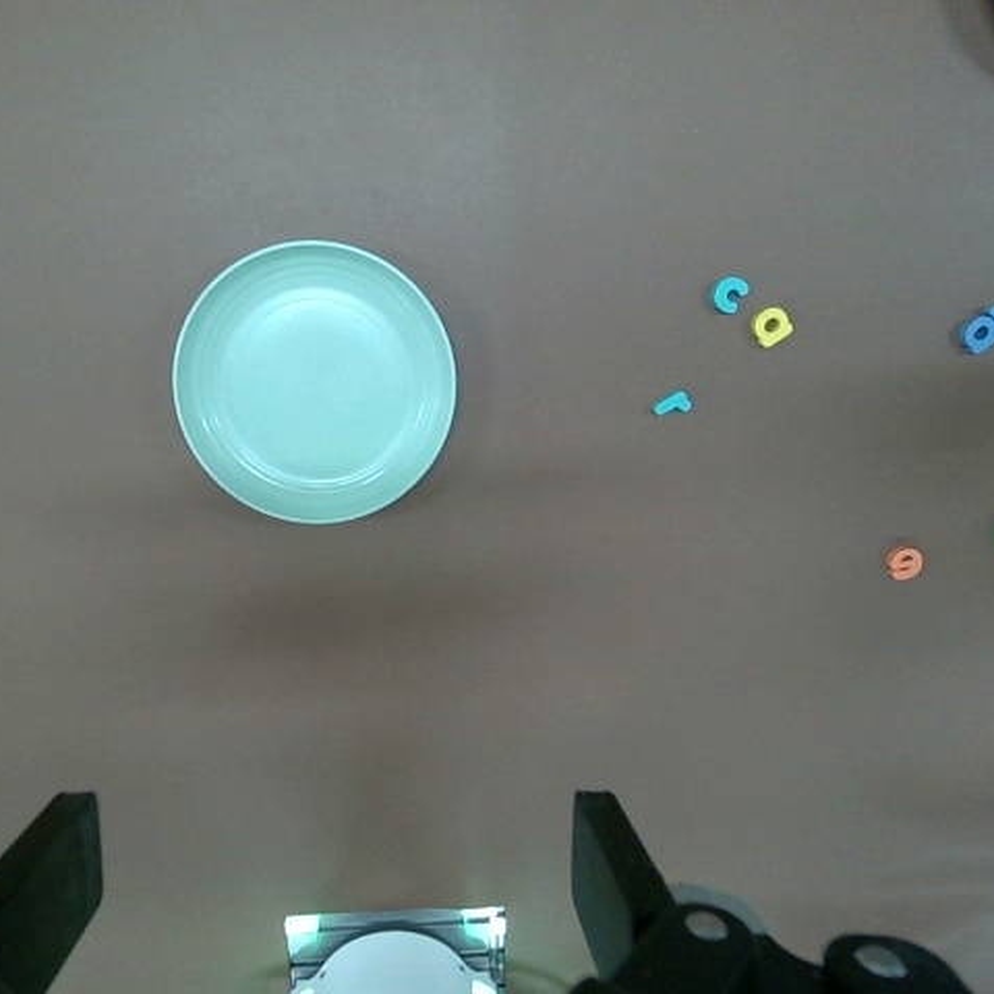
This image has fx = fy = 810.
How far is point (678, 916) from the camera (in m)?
0.105
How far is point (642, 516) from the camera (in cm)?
62.1
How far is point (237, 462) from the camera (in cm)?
58.8
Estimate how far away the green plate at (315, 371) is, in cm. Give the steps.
True span ≈ 19.7 cm
Edge pixels: (172, 382), (454, 382)
Span in the image = 454 - 172 = 282 px
Depth = focal length · true span / span in the image = 810 · 19.7 / 282 = 56.6 cm
